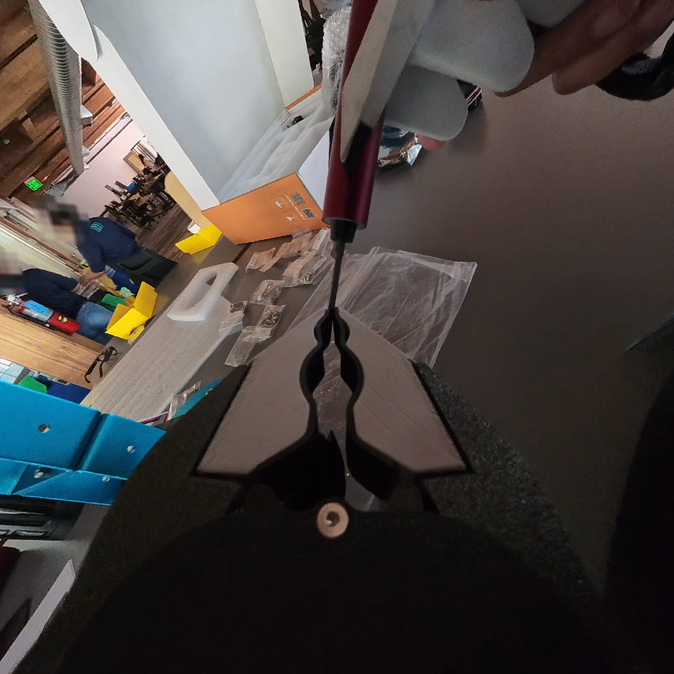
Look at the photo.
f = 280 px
The camera sees the spot at (497, 116) at a depth of 33 centimeters.
In this image, the depth of the spot at (68, 34) is roughly 31 centimeters.
When the spot at (510, 298) and the spot at (561, 490) are compared by distance to the camera, the closer is the spot at (561, 490).
Between the spot at (207, 101) and the spot at (510, 298), the distance is 57 centimeters.
The spot at (374, 203) lies at a distance from the spot at (561, 490) of about 35 centimeters.
